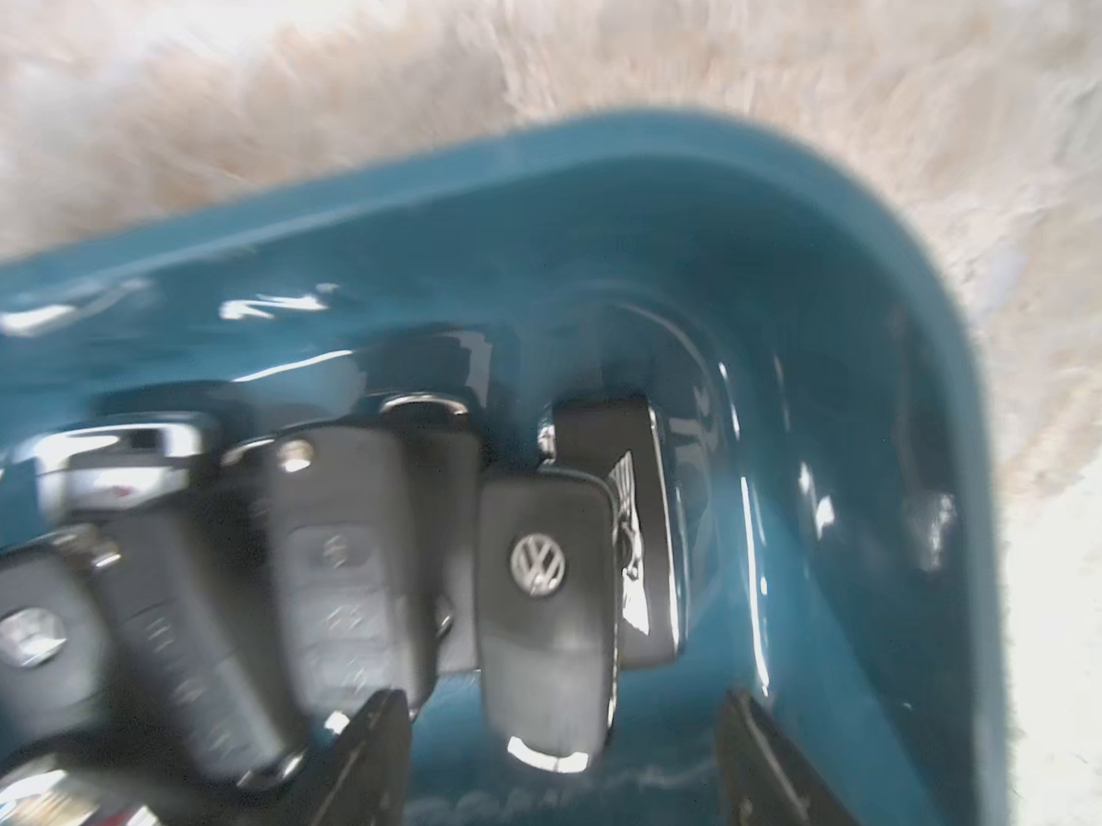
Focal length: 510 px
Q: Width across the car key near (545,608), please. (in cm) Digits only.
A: 3.4
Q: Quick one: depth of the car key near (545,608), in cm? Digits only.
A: 11.6
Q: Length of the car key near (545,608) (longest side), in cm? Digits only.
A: 6.9
